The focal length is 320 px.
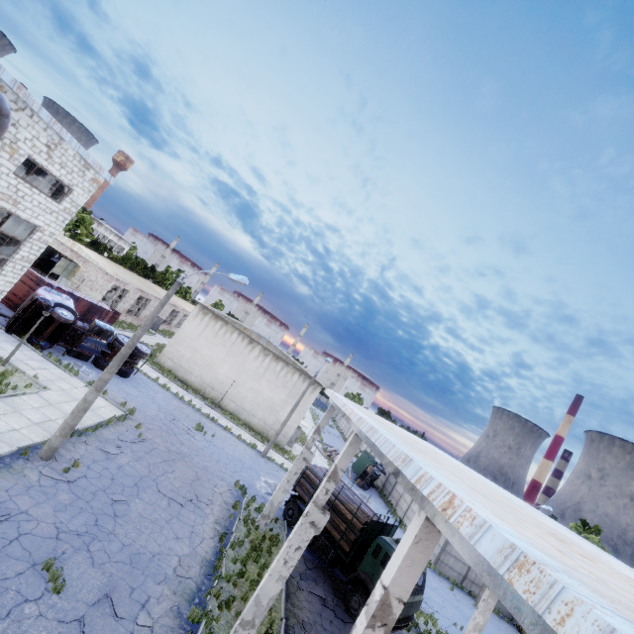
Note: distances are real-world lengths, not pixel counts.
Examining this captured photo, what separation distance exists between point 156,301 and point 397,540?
44.1 meters

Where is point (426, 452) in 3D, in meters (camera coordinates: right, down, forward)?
(3.22, 3.98, 9.34)

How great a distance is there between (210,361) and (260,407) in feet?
23.8

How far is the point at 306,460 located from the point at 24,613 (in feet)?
39.2

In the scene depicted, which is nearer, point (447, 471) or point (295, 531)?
point (447, 471)

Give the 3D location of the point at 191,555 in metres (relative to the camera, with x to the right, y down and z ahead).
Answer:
(-4.93, 9.37, 12.47)

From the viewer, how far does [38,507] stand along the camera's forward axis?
10.3 m

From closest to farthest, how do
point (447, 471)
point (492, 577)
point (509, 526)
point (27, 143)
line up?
point (492, 577) < point (509, 526) < point (447, 471) < point (27, 143)

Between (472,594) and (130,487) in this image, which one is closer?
(130,487)

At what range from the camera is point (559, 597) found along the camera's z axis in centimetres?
240

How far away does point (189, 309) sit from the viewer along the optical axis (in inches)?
2530

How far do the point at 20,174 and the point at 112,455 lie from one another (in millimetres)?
63583

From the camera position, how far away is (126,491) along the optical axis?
13.5 metres

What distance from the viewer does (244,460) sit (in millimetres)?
24719

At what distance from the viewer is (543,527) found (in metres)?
5.97

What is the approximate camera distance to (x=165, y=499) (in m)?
14.6

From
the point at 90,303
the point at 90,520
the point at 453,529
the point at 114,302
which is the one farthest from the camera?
the point at 114,302

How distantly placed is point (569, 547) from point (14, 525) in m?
13.9

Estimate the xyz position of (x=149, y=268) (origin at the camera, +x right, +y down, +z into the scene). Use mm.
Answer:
(-39991, -11443, 75500)

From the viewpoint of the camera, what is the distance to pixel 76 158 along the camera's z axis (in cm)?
1582

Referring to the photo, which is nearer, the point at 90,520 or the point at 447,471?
the point at 447,471

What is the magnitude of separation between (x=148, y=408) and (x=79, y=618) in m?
15.5

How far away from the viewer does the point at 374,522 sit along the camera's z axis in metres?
16.7
